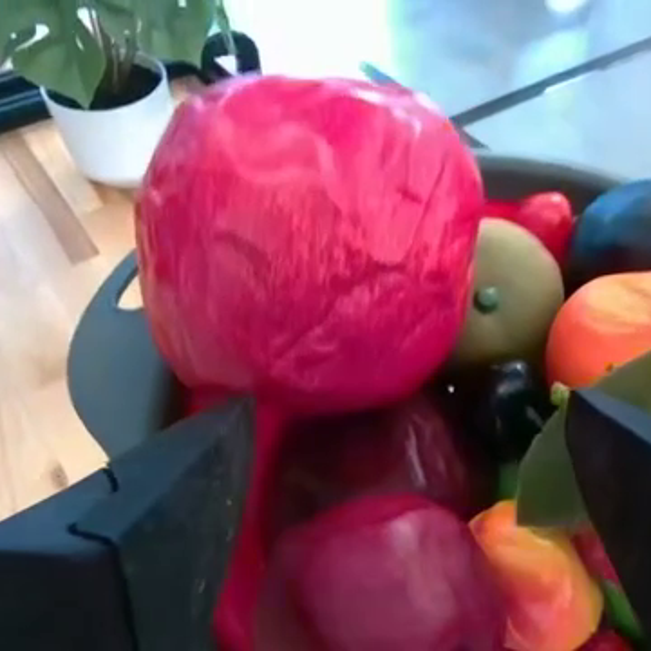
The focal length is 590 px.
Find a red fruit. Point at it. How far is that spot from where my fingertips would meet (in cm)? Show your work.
Where the fingertips would meet: pixel (427, 422), depth: about 10.9 cm
Red fruit: pixel (378, 586), depth: about 9.5 cm
Forward = object depth - fingertip depth = 9.5 - 10.9 = -1.4 cm
Right of the fingertips: about -0.9 cm
Down from the fingertips: about 2.4 cm
Distance = sqrt(forward^2 + right^2 + down^2) = sqrt((-1.4)^2 + (-0.9)^2 + 2.4^2) = 2.9 cm
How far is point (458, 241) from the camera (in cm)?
12.2
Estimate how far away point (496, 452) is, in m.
0.15
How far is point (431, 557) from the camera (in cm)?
9.9
